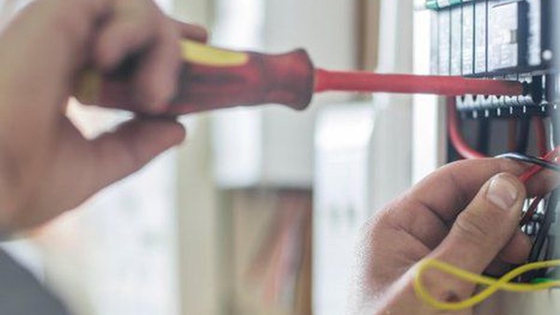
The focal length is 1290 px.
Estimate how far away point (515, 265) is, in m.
0.56
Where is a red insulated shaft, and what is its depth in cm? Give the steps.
Location: (412, 84)
Opposite edges: (316, 81), (525, 89)
Size in pixels = sqrt((525 - 316)^2 + (89 - 81)^2) = 209 px
Real size ≈ 9.4 cm
Distance = focal length * real size / size in pixels = 1290 * 9.4 / 209 = 58.0 cm
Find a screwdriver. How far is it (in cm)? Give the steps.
Location: (269, 80)
Opposite edges: (78, 80), (528, 87)
Size in pixels = sqrt((528 - 78)^2 + (87 - 80)^2) = 450 px
Real size ≈ 19.3 cm
Distance = focal length * real size / size in pixels = 1290 * 19.3 / 450 = 55.3 cm
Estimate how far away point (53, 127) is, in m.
0.56
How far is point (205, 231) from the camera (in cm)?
72.0
